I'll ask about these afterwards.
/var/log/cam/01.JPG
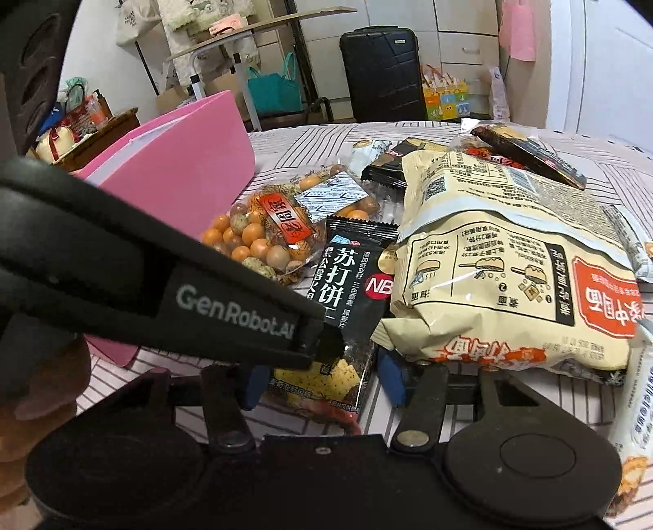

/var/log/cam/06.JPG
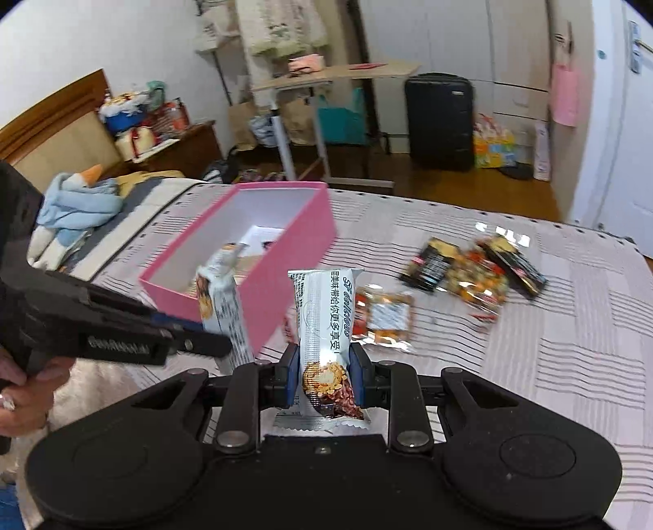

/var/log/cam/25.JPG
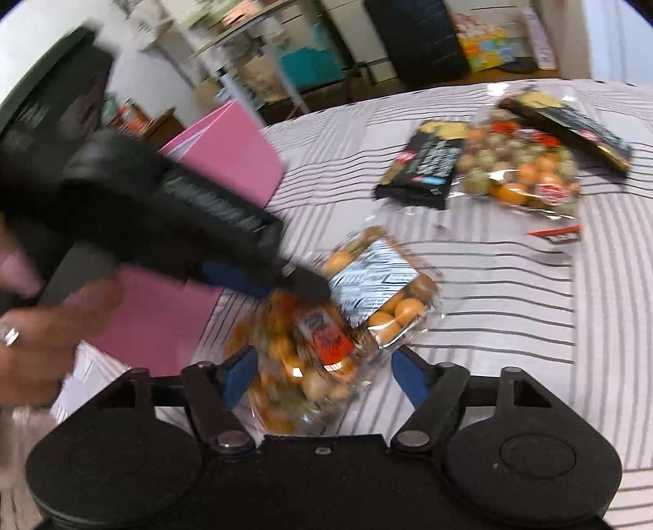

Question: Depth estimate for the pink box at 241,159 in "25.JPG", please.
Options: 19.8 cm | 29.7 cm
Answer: 29.7 cm

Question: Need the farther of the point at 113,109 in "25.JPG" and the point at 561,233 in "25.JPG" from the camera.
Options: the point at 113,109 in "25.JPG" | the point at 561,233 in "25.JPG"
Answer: the point at 113,109 in "25.JPG"

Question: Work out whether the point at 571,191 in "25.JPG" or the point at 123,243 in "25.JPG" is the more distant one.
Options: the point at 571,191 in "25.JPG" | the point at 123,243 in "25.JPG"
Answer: the point at 571,191 in "25.JPG"

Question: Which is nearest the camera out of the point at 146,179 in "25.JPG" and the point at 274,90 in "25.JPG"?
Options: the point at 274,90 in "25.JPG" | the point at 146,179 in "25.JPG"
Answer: the point at 146,179 in "25.JPG"

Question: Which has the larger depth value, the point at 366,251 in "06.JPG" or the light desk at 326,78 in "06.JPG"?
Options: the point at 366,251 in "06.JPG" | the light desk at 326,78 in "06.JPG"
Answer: the light desk at 326,78 in "06.JPG"

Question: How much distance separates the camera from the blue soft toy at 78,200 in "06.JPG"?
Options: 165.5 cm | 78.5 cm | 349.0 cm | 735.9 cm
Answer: 78.5 cm

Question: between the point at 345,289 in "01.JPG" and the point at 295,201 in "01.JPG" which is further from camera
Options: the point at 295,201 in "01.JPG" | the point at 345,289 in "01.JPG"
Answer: the point at 295,201 in "01.JPG"

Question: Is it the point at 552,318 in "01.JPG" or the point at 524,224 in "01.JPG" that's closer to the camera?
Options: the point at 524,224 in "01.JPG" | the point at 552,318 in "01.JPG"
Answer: the point at 552,318 in "01.JPG"

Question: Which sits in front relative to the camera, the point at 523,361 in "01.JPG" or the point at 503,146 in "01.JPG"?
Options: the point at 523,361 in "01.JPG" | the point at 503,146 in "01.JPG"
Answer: the point at 523,361 in "01.JPG"

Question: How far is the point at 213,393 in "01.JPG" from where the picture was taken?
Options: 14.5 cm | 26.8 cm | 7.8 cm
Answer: 7.8 cm

